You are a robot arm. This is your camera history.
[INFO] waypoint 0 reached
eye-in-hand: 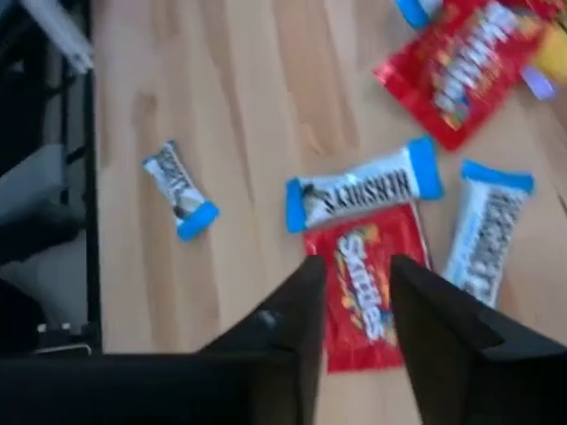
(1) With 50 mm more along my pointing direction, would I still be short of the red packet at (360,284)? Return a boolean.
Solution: true
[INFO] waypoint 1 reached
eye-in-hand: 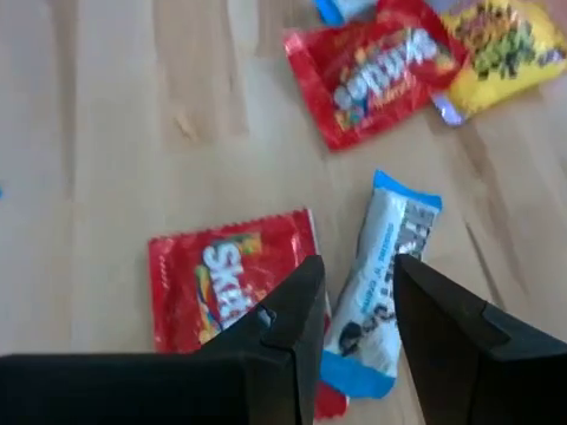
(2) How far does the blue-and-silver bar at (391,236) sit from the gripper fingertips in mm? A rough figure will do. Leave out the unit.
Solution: 46
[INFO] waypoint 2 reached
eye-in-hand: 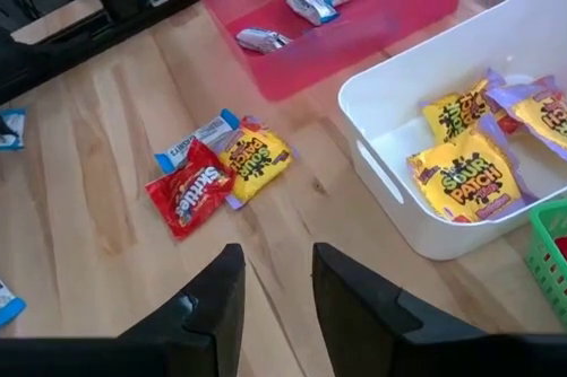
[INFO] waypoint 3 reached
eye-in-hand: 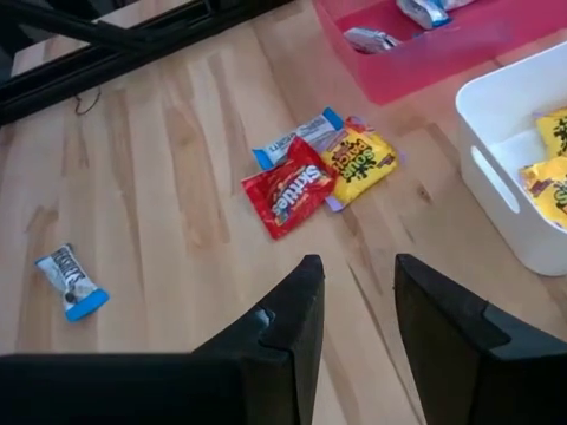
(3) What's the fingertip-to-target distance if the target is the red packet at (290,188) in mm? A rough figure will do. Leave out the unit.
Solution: 240
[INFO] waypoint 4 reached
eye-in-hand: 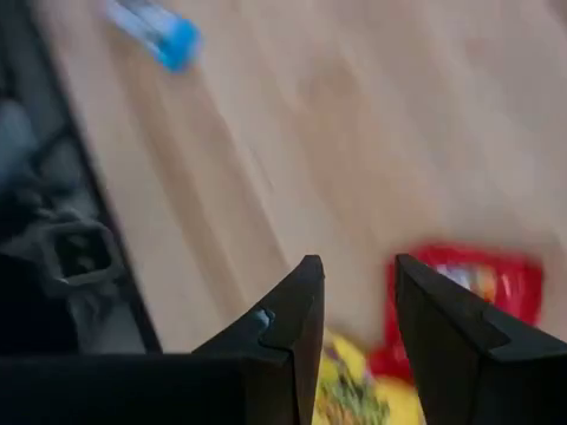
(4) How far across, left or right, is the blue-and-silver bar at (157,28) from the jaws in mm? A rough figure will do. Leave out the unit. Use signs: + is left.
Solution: 130
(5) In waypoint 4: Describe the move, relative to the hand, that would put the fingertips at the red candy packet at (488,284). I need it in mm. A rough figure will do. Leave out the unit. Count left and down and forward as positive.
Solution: (-60, 35, 53)
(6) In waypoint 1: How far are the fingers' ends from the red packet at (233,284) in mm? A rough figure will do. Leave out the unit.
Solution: 70
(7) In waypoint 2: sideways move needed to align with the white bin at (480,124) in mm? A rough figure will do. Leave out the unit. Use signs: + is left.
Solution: -166
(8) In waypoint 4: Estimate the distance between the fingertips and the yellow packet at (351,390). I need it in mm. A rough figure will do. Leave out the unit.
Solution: 118
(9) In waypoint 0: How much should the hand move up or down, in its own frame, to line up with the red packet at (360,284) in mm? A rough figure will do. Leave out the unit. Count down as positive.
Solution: 57
